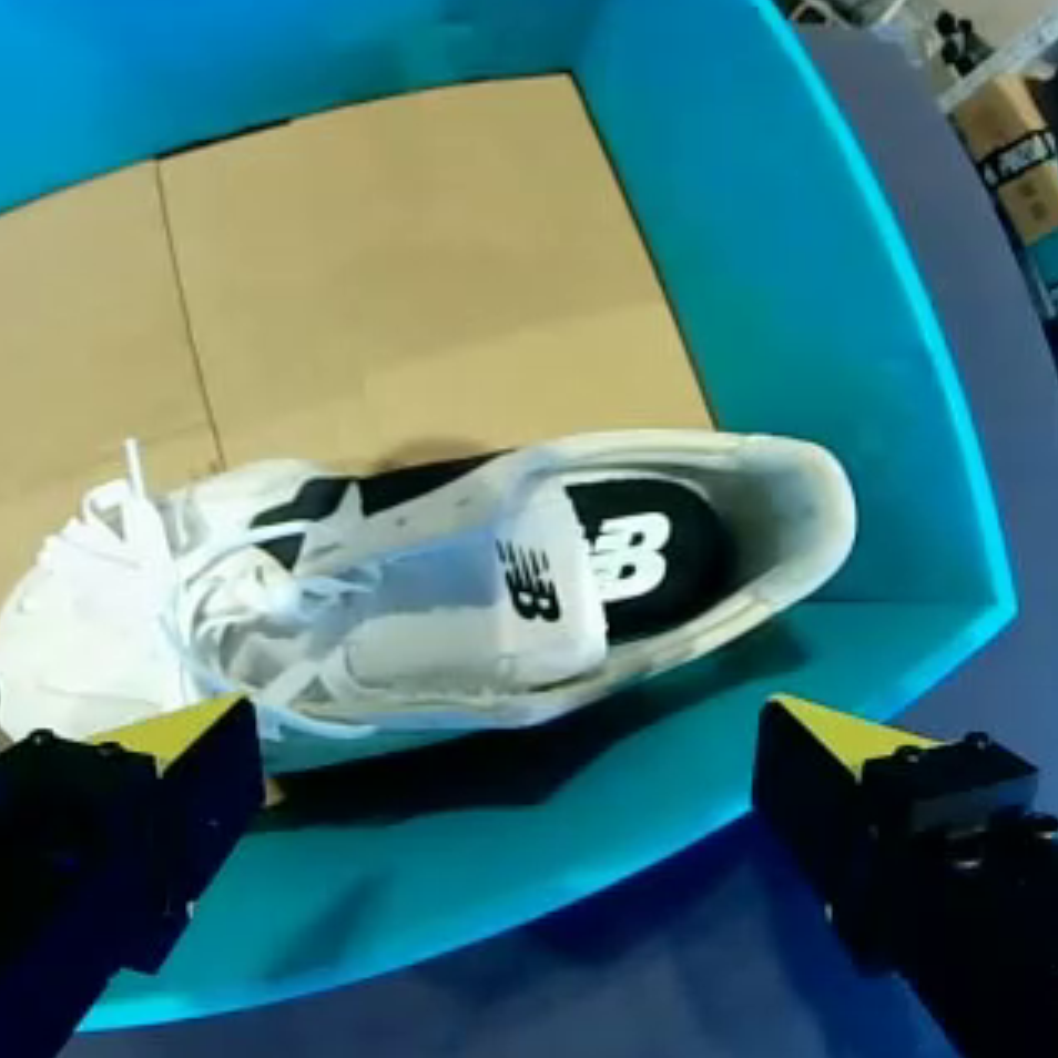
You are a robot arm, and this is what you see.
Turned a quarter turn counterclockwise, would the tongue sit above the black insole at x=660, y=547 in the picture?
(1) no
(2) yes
1
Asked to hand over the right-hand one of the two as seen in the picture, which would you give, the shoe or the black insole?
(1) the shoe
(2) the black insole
2
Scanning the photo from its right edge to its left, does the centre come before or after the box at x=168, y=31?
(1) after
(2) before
2
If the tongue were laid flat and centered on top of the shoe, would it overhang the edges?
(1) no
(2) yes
1
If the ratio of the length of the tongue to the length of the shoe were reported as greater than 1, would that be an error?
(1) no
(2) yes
2
